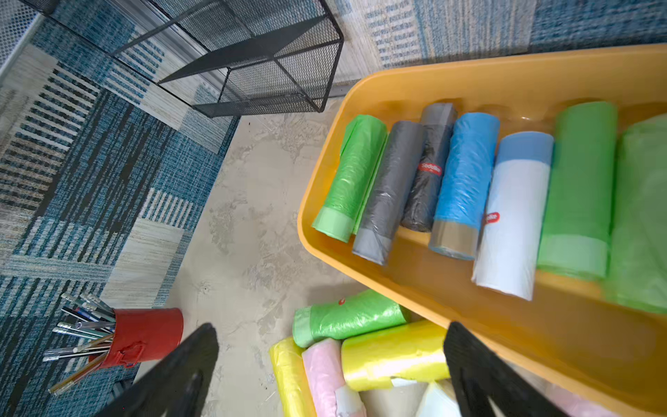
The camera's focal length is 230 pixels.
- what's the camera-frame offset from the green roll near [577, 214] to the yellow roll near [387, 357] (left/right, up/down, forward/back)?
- 14.7 cm to the left, 13.5 cm down, 4.3 cm forward.
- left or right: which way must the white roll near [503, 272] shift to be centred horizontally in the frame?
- Left.
